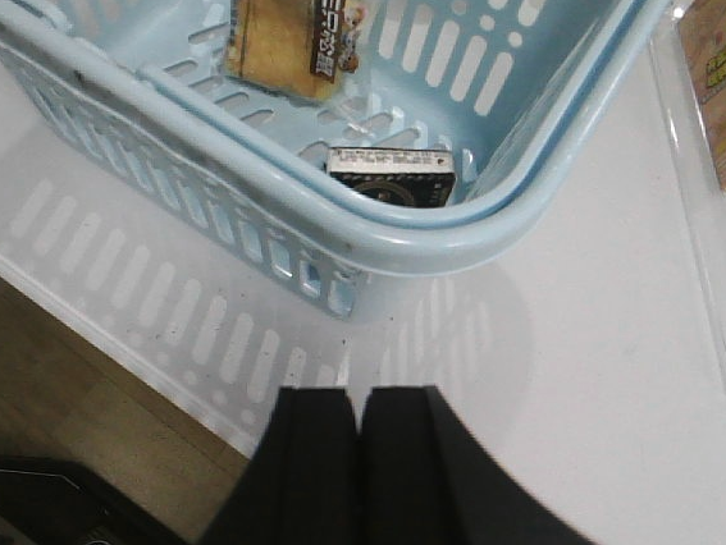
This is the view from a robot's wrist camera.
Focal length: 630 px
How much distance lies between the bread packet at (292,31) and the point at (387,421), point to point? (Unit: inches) About 13 inches
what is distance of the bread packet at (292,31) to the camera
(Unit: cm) About 39 centimetres
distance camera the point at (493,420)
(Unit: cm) About 37 centimetres
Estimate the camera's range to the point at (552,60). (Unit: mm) About 347 millimetres
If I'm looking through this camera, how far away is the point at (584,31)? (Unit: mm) About 309 millimetres
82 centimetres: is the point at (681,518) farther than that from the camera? No
